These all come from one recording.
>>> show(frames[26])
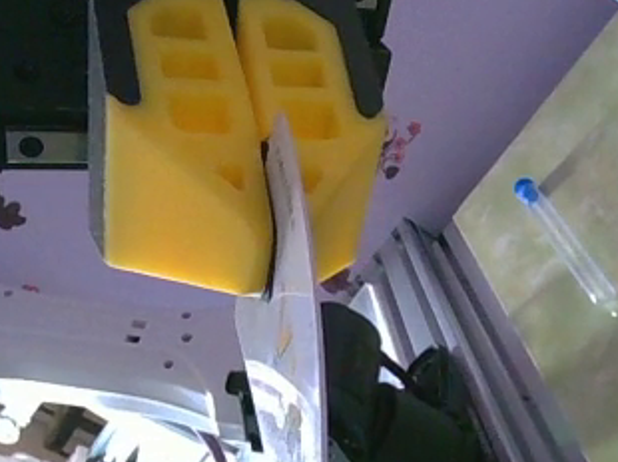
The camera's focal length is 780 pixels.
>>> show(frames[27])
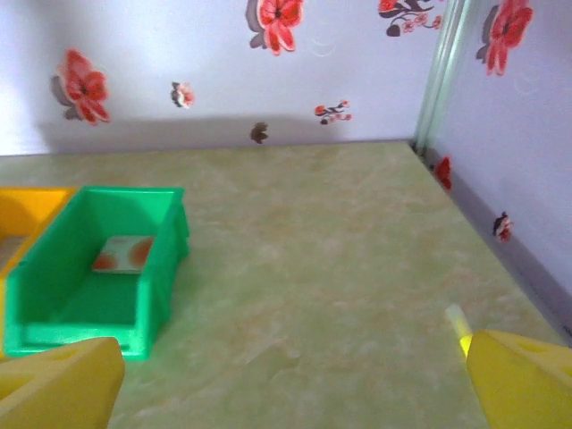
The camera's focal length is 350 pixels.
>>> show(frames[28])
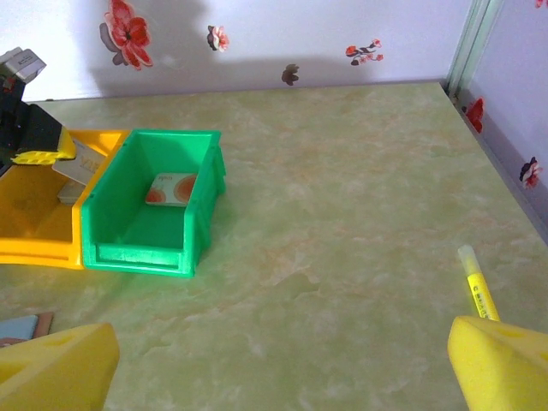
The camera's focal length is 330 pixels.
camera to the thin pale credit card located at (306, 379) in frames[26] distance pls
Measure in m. 0.110 m
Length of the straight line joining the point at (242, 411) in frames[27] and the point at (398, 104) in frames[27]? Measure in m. 0.565 m
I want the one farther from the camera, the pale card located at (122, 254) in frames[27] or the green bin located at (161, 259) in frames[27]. the pale card
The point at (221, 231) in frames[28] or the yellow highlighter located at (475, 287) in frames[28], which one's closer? the yellow highlighter located at (475, 287) in frames[28]
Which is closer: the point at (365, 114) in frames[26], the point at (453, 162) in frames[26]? the point at (365, 114) in frames[26]
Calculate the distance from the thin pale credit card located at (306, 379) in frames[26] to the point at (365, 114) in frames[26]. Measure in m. 0.059 m
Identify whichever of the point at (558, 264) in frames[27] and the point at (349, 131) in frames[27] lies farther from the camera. the point at (349, 131) in frames[27]
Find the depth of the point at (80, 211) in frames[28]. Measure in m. 0.342 m
